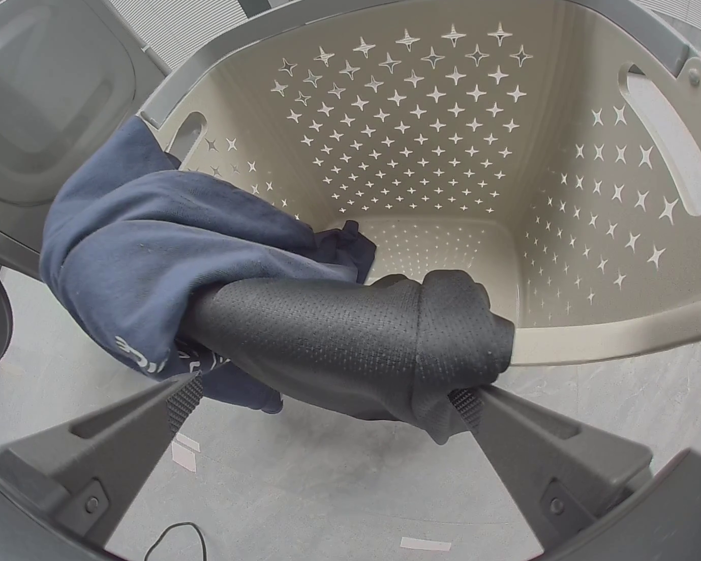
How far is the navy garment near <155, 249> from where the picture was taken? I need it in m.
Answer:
Approximately 0.096 meters.
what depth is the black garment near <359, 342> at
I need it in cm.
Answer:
Approximately 7.9 centimeters.
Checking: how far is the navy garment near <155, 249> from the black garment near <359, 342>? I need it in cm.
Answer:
Approximately 9.4 centimeters.
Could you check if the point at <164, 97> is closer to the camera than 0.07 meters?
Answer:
No.
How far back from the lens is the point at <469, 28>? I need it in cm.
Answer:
Approximately 14.8 centimeters.
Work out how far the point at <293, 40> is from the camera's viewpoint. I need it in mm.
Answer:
Approximately 177 millimeters.
